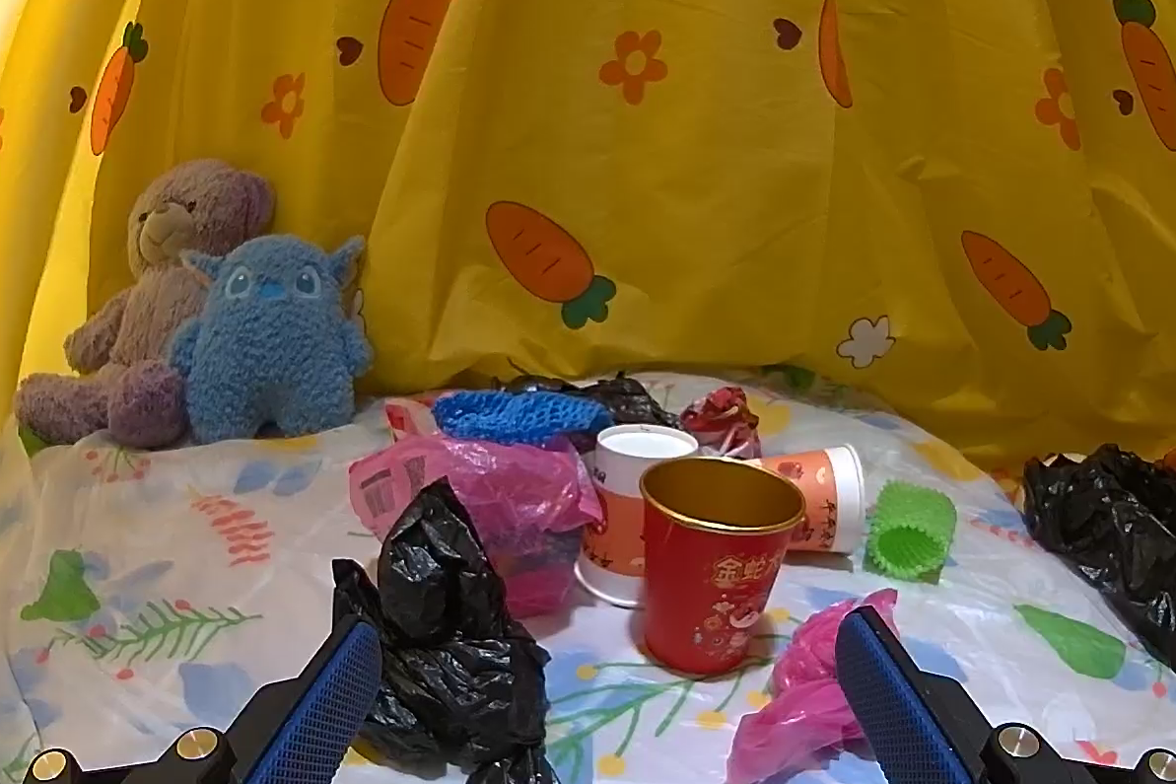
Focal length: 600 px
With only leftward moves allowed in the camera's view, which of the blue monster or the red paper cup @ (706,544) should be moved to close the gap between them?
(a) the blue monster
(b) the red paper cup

b

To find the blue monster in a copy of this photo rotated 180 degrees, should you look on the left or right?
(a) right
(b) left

a

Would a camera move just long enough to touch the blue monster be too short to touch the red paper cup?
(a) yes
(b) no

b

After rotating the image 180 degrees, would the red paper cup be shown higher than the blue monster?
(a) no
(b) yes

b

